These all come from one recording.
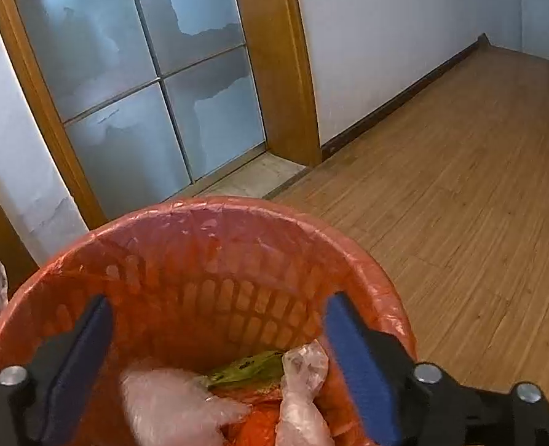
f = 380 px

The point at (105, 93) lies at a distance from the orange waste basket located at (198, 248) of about 1.15 metres.
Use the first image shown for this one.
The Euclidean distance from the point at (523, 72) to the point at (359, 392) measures 3.40 metres.
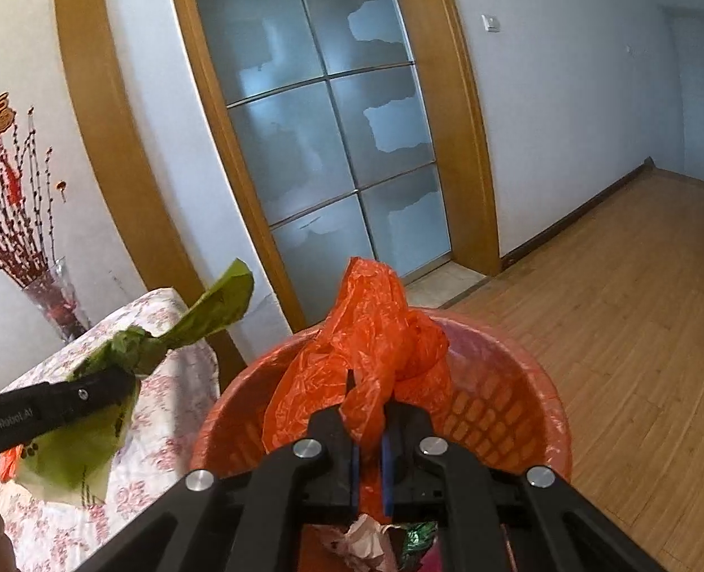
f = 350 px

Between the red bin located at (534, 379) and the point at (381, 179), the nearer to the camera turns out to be the red bin located at (534, 379).
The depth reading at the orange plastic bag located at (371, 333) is 0.12 metres.
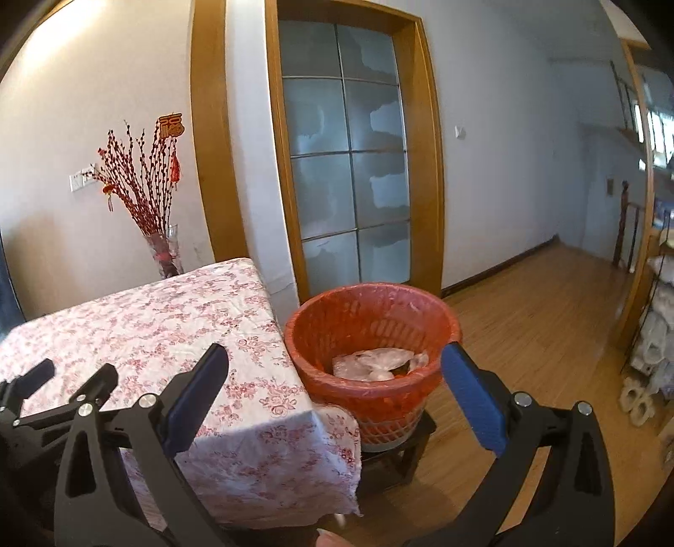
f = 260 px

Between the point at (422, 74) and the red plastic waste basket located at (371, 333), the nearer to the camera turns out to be the red plastic waste basket located at (371, 333).
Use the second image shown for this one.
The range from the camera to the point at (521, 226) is 1.63 metres.
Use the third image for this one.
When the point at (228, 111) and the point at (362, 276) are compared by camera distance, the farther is the point at (362, 276).
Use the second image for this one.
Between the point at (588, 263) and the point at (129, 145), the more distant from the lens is the point at (588, 263).
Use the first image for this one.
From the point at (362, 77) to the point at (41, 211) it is 1.56 metres.
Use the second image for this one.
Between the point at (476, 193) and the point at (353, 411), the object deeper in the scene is the point at (476, 193).
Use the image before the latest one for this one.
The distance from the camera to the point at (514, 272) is 1.62 metres.
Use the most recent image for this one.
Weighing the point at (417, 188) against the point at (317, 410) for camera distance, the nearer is the point at (317, 410).
